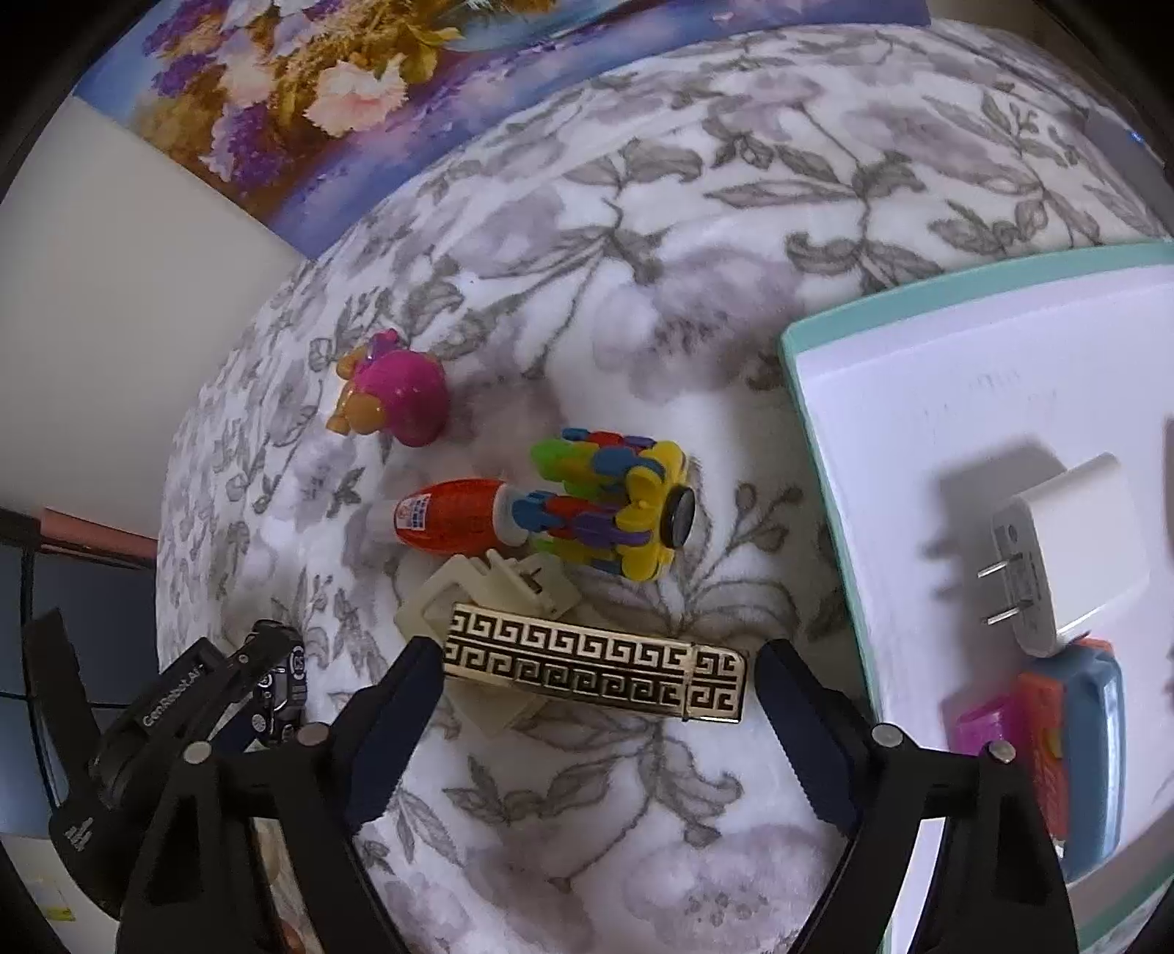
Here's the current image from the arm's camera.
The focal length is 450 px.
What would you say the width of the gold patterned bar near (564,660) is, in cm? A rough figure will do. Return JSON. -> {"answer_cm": 2}
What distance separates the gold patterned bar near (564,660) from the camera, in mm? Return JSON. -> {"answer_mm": 109}
